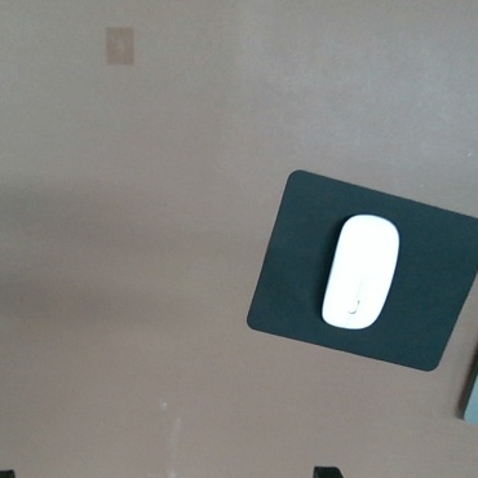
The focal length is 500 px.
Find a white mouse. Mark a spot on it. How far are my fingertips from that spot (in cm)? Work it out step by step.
Where the fingertips would meet: at (167, 477), depth ≈ 16.4 cm
White mouse: at (366, 256), depth ≈ 46.6 cm
Forward = object depth - fingertip depth = 46.6 - 16.4 = 30.2 cm
Right of the fingertips ≈ 16.6 cm
Down from the fingertips ≈ -9.2 cm
Straight-line distance = √(forward² + right² + down²) = √(30.2² + 16.6² + (-9.2)²) = 35.7 cm
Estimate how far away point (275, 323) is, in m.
0.507
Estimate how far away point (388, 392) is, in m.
0.529
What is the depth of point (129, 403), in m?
0.531
